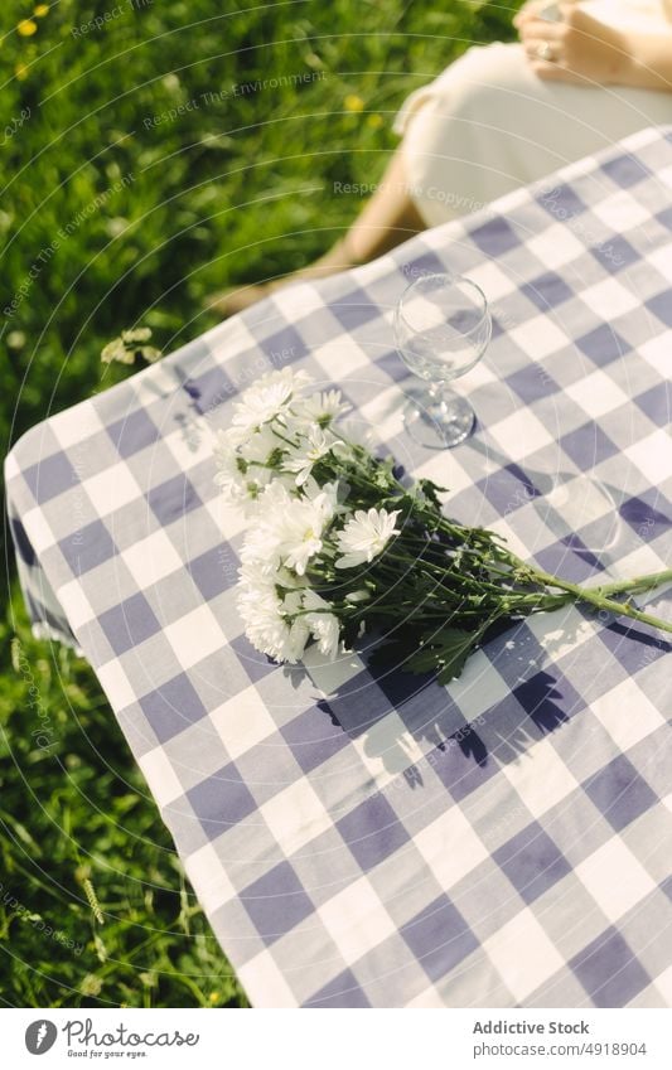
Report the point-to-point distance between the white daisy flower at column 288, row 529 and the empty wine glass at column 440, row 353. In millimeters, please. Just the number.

244

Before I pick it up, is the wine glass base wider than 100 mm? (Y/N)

N

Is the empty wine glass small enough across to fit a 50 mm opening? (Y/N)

N

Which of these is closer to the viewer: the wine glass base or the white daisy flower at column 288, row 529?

white daisy flower

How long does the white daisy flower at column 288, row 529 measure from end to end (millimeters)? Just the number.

80

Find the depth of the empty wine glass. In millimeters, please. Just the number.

1037

